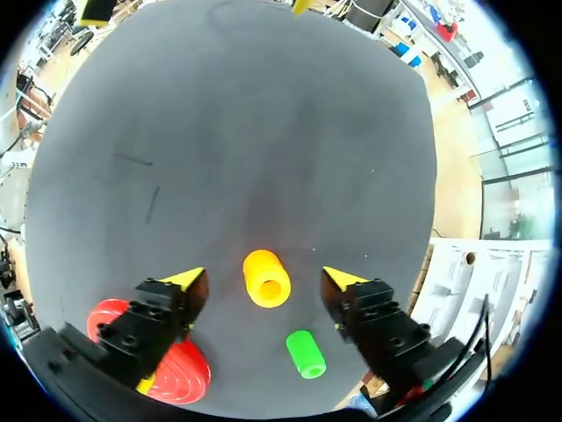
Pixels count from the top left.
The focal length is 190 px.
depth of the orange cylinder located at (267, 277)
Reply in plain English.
Along the camera's viewing axis, the orange cylinder located at (267, 277) is 0.107 m out.
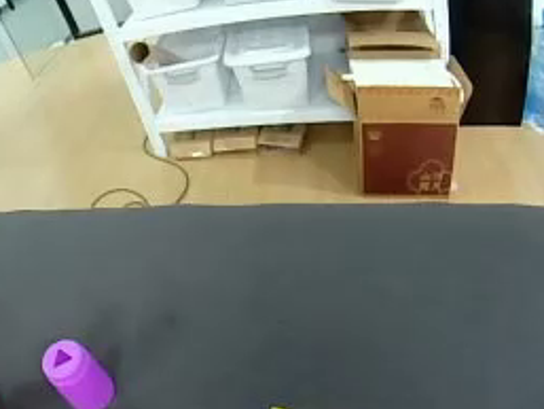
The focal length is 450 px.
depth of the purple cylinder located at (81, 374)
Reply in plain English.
Along the camera's viewing axis, the purple cylinder located at (81, 374) is 0.257 m out.
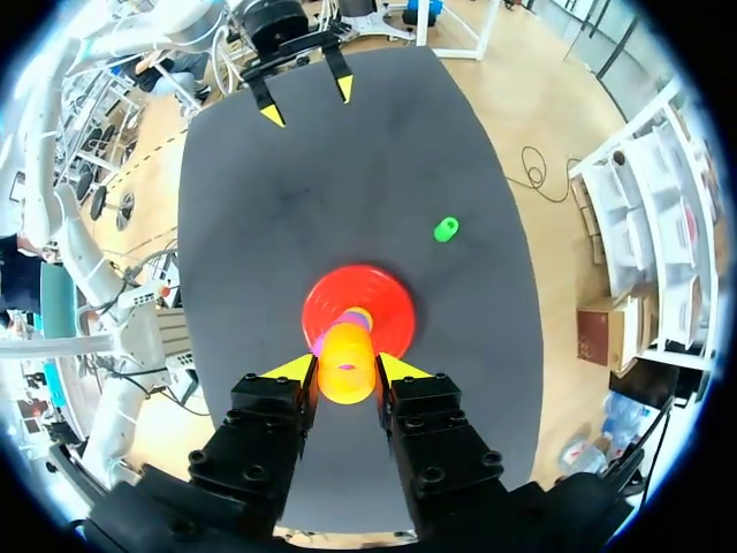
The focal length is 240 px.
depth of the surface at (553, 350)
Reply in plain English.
Along the camera's viewing axis, the surface at (553, 350) is 0.936 m out.
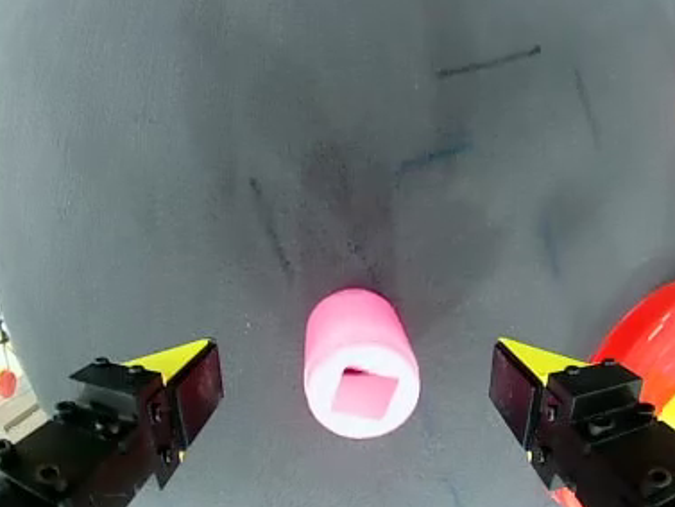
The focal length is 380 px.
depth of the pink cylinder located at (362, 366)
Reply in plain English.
Along the camera's viewing axis, the pink cylinder located at (362, 366) is 0.105 m out.
